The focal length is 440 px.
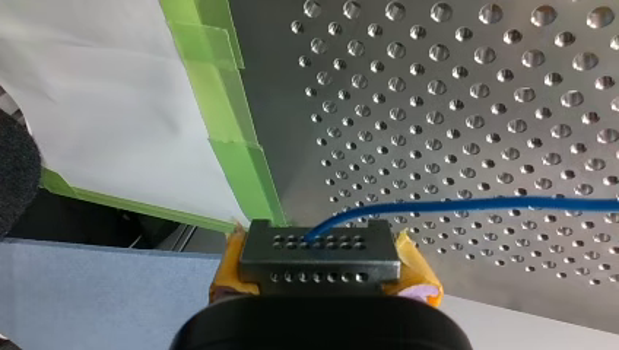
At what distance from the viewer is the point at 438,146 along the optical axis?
0.837 feet

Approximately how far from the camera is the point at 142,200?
46.2 cm

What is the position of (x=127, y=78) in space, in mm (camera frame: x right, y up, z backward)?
(-128, 76, -309)

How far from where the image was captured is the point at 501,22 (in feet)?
0.612

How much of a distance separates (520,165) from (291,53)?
0.140 m

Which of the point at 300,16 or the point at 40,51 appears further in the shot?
the point at 40,51

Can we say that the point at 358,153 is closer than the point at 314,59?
No

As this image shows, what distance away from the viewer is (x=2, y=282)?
0.544 meters

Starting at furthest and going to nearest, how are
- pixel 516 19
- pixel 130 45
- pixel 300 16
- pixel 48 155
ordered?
pixel 48 155 > pixel 130 45 > pixel 300 16 > pixel 516 19

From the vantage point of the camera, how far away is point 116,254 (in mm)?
462

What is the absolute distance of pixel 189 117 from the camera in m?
0.314

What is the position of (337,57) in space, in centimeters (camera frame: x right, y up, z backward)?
(1.4, 6.8, -23.0)

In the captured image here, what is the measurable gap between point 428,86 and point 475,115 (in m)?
0.029

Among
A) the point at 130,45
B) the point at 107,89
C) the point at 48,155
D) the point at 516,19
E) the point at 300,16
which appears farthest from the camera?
the point at 48,155

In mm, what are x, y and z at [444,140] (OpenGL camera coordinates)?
(75, 26, -248)

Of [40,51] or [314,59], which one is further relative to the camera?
[40,51]

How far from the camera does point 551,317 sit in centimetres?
35.1

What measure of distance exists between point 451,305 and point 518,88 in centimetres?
25.3

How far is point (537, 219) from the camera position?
270mm

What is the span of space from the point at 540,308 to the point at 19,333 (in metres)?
0.683

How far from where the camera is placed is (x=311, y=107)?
0.866 feet

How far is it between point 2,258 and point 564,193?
22.33 inches

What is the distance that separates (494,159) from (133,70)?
238 millimetres
